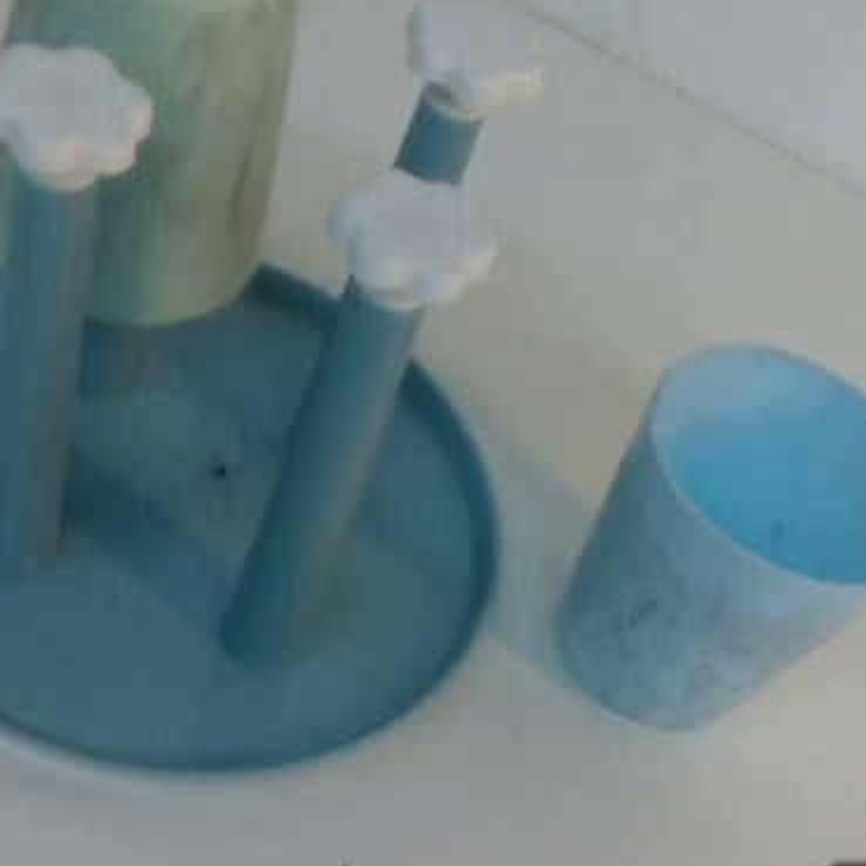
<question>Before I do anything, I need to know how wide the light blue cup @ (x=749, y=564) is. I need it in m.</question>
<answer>Best guess: 0.069 m.</answer>
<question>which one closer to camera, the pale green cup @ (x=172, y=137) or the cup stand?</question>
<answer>The pale green cup, I think.</answer>
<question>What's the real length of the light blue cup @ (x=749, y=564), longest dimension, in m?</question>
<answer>That's around 0.106 m.</answer>
